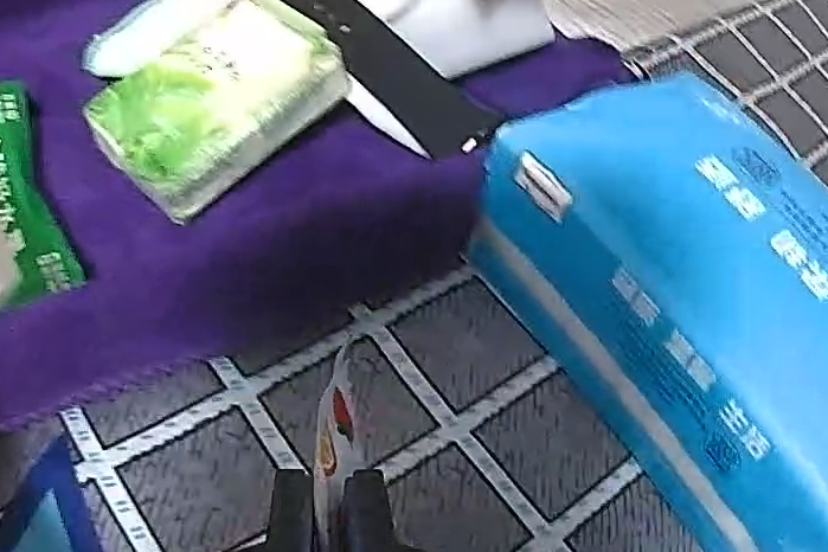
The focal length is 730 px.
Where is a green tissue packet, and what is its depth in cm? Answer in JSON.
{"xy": [252, 74], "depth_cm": 21.7}
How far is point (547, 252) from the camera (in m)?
0.19
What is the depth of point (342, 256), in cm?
19.7
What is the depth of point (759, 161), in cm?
17.8
